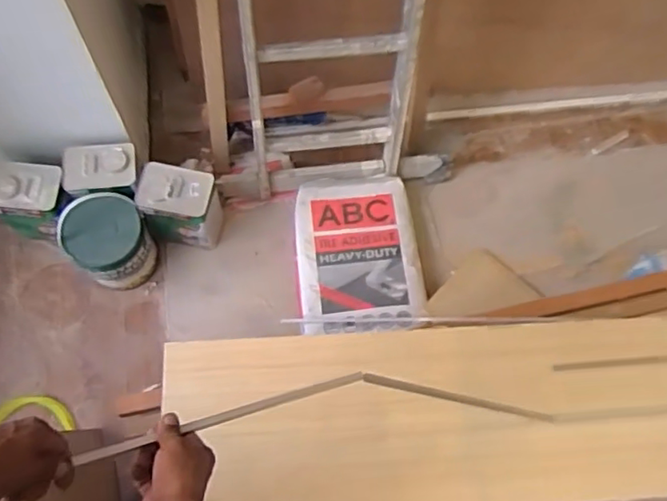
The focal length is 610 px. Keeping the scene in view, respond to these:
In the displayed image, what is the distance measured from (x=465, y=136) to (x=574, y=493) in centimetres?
94.2

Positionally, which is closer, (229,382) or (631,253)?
(229,382)

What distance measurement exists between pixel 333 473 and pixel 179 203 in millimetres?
640

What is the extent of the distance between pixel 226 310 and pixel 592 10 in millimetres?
1187

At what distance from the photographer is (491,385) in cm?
121.4

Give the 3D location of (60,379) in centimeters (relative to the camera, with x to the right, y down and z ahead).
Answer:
(-62.2, 29.4, 138.6)

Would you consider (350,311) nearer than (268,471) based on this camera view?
No

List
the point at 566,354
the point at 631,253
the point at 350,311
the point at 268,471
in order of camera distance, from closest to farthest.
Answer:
1. the point at 268,471
2. the point at 566,354
3. the point at 350,311
4. the point at 631,253

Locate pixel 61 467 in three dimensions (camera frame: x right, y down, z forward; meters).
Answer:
(-0.274, 0.218, 0.612)

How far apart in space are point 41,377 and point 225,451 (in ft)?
1.808

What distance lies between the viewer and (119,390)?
1.366 metres

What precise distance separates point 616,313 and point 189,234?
961 millimetres

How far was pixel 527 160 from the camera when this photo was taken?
167.0cm

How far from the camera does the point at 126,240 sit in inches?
49.92

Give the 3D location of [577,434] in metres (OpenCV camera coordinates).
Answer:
(0.463, 0.349, 1.153)

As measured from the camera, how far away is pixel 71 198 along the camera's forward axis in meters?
1.301

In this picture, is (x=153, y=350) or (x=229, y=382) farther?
(x=153, y=350)

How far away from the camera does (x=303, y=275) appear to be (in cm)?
142.5

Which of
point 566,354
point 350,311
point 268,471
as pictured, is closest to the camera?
point 268,471

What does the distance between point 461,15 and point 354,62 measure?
299mm

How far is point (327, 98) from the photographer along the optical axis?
1.490m

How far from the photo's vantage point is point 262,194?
1.499 m

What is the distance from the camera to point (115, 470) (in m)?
1.361
